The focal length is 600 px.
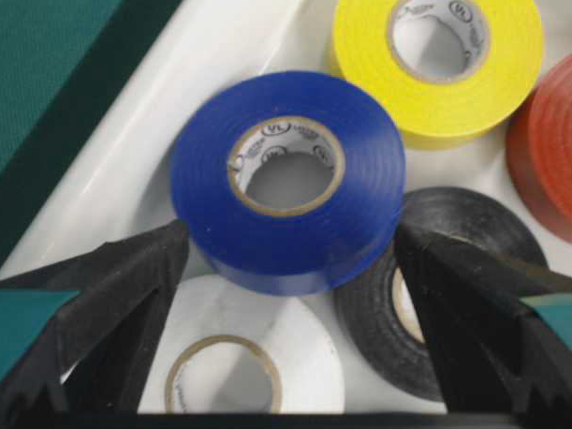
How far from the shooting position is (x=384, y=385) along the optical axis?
20.8 cm

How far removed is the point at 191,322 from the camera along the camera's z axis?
18.9 centimetres

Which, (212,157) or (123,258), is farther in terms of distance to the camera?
(212,157)

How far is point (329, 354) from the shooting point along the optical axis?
191 millimetres

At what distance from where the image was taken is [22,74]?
0.216 metres

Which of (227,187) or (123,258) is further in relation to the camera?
(227,187)

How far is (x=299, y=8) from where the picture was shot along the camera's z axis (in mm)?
225

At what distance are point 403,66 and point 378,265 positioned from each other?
0.222 feet

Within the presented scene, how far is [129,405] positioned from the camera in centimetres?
12.7

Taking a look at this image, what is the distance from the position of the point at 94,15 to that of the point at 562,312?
0.194 metres

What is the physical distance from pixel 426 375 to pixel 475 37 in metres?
0.115

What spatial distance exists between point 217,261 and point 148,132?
0.150ft

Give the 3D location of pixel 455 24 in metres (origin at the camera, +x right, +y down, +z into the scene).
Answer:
(0.059, -0.067, 0.209)

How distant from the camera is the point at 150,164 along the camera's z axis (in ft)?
0.644

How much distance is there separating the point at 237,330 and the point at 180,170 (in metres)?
0.053

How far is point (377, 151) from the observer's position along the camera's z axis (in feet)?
0.589

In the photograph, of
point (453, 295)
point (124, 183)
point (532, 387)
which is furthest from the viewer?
point (124, 183)

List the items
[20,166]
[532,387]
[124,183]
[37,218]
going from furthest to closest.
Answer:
[20,166] > [124,183] > [37,218] > [532,387]

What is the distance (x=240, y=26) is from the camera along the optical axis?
0.643 feet

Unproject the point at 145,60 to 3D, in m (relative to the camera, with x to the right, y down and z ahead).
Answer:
(-0.040, -0.044, 0.171)

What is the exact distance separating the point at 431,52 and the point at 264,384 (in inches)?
5.14

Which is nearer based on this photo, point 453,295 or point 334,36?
point 453,295

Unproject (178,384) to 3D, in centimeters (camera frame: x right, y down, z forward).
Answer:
(-3.5, 5.5, 19.3)
